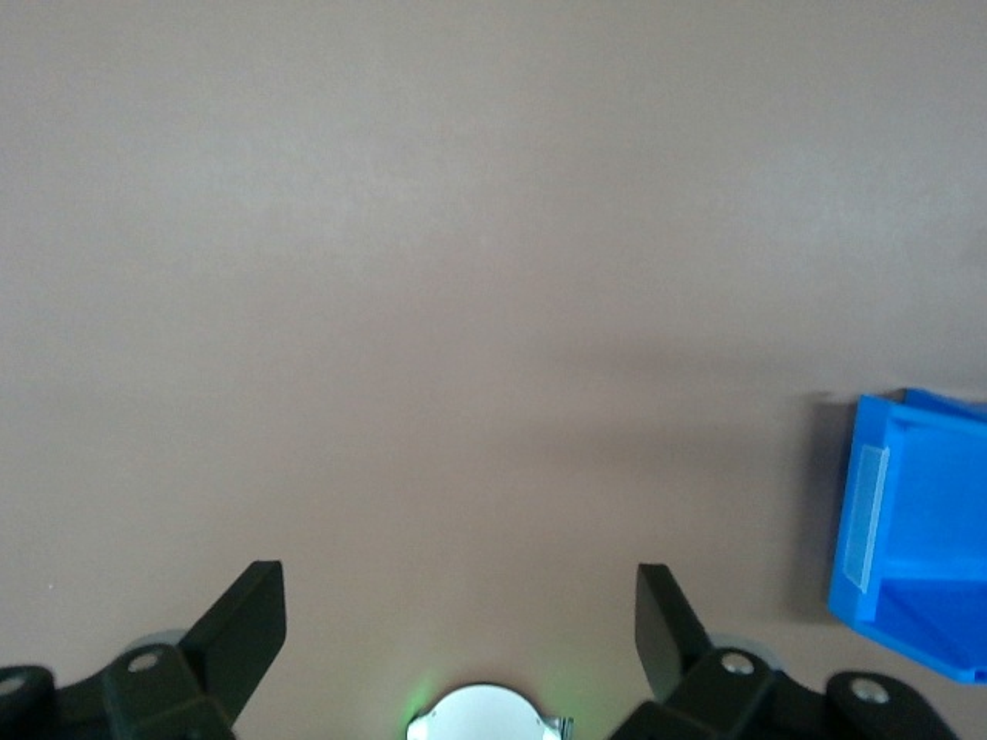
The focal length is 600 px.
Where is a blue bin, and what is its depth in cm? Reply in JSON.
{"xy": [910, 569], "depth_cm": 66.4}
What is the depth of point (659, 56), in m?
0.574
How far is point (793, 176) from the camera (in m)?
0.591
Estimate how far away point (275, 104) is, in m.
0.593
